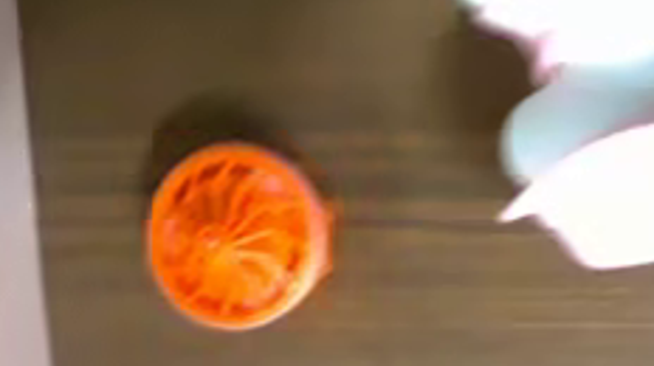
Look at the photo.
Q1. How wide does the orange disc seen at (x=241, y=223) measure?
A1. about 5.2 centimeters

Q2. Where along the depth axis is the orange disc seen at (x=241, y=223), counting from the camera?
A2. about 25.6 centimeters

